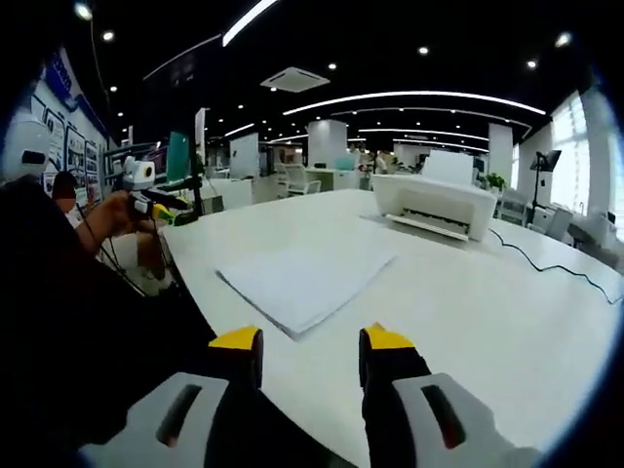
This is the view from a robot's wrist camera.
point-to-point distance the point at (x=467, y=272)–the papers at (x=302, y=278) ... 0.330 metres
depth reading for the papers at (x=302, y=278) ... 0.335 metres
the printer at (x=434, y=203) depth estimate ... 0.555 metres
